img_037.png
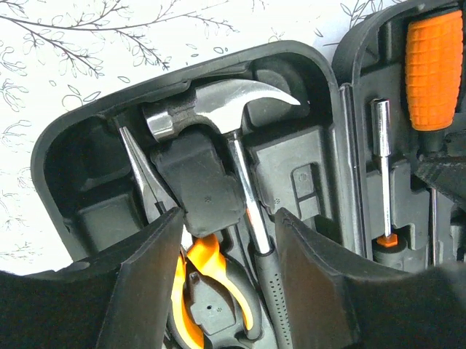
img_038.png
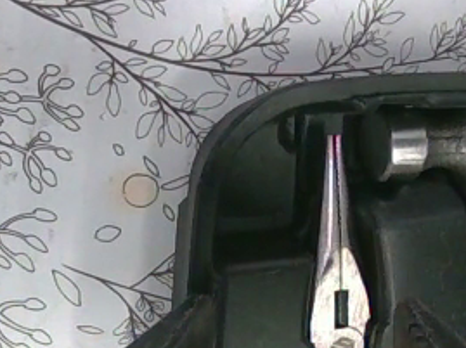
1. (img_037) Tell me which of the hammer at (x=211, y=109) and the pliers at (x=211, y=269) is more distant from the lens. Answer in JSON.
{"answer": "pliers"}
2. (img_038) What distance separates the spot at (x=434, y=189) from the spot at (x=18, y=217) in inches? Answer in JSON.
{"answer_in": 4.1}
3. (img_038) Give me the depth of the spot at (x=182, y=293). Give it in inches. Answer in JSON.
{"answer_in": 6.1}
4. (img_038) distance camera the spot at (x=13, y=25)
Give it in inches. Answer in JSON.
{"answer_in": 6.3}
